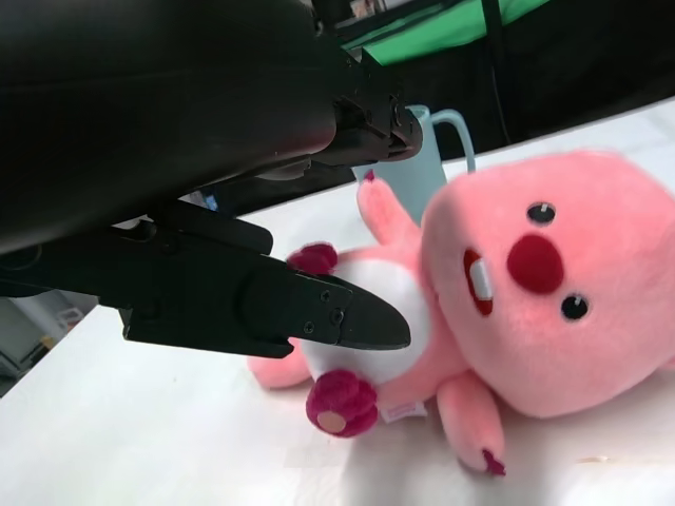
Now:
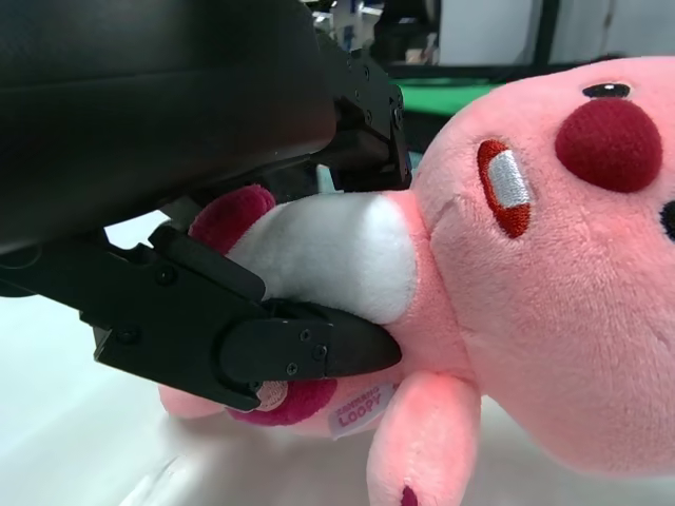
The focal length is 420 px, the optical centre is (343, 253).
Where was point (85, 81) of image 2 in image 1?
on the gripper
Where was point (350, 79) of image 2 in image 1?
on the gripper
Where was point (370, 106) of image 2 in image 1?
on the gripper
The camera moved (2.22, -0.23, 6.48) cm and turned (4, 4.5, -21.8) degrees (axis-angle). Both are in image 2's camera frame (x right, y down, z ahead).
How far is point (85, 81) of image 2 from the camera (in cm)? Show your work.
Match in image 1: it moves with the camera, so can't triangulate
Estimated depth: about 5.7 cm
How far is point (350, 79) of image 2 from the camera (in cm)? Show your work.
Match in image 1: it moves with the camera, so can't triangulate
Estimated depth: about 11.8 cm
